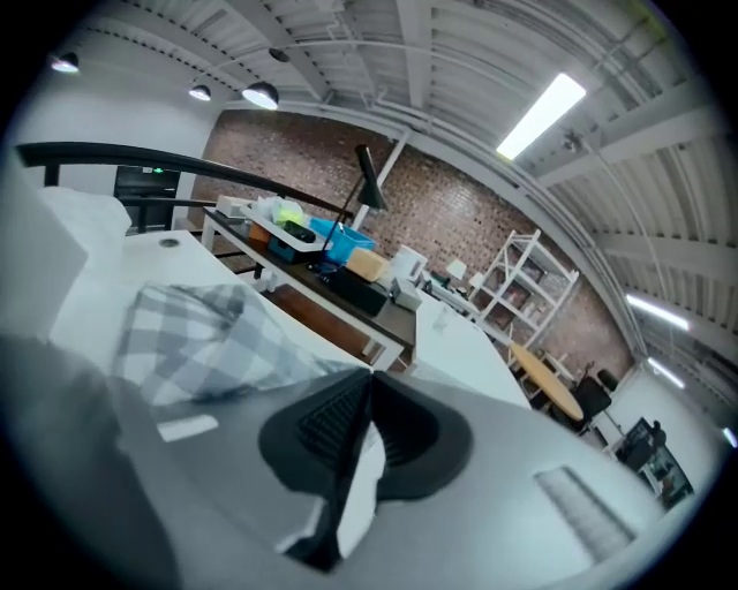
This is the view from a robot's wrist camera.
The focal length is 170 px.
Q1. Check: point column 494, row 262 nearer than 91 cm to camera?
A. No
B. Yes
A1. A

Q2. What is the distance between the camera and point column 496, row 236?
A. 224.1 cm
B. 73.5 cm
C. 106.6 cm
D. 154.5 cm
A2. A

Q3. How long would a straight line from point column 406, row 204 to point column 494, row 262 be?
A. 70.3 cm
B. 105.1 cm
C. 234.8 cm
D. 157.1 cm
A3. D

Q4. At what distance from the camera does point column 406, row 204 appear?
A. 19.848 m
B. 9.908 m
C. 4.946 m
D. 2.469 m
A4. D

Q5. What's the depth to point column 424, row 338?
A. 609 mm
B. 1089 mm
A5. A

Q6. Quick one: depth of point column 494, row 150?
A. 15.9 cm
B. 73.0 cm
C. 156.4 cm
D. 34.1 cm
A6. C

